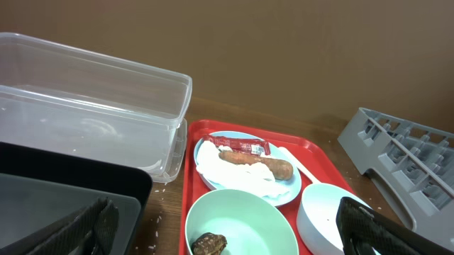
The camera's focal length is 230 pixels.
Give me the in-plane correction for aiming the gripper at the brown food scrap near (x=210, y=244). [centimeters]
Left by 1.7 cm, down by 14.4 cm.
How far forward along the gripper's axis does the brown food scrap near (x=210, y=244) sit relative to the gripper's fingertips, in centimeters?
Approx. 9.3 cm.
